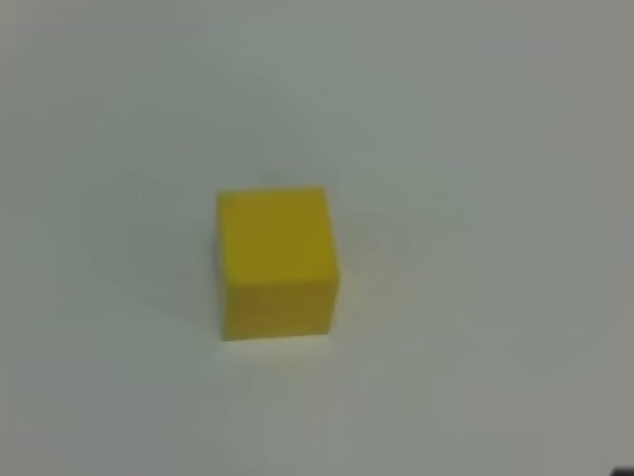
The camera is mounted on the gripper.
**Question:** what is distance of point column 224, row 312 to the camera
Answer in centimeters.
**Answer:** 37.2 cm

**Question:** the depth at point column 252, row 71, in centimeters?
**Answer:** 45.9 cm

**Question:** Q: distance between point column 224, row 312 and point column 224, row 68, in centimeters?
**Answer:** 13.2 cm

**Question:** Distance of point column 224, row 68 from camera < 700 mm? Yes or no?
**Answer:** yes

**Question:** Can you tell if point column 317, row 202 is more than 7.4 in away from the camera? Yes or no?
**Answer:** yes

